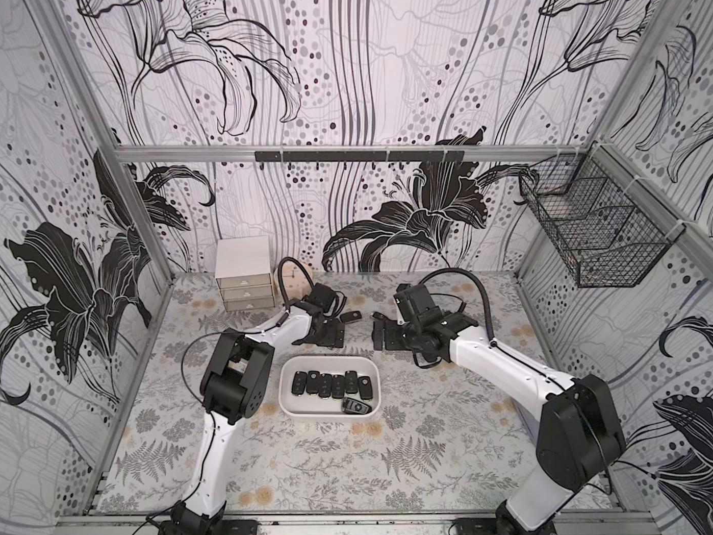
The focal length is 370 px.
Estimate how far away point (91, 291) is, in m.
0.873
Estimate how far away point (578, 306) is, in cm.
101.1
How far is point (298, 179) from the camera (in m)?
1.017
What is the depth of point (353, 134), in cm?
92.4
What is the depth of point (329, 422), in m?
0.914
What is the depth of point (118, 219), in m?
0.988
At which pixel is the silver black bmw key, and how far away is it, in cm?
(349, 404), 92.6 cm
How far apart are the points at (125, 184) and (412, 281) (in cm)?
88.0
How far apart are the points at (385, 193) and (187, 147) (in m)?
0.534
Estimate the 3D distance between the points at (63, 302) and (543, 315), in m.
1.290
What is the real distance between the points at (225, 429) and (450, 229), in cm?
88.8
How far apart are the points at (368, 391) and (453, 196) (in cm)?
60.1
